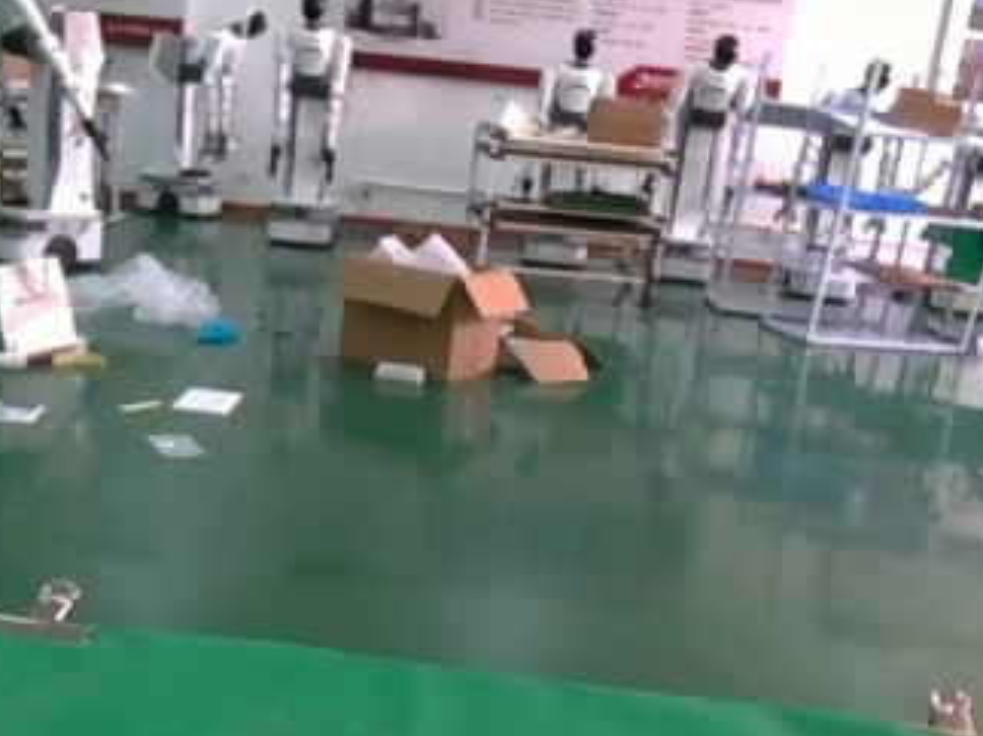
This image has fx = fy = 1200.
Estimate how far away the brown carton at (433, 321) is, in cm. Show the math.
Actual span ~ 57.1 cm
Edges: (341, 313), (499, 328)
Span in pixels = sqrt((499 - 341)**2 + (328 - 313)**2) = 159 px
Depth = focal length * actual span / span in pixels = 1200 * 57.1 / 159 = 430.9 cm
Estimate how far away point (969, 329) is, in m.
6.197
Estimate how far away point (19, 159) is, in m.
5.875
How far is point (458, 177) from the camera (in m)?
7.167
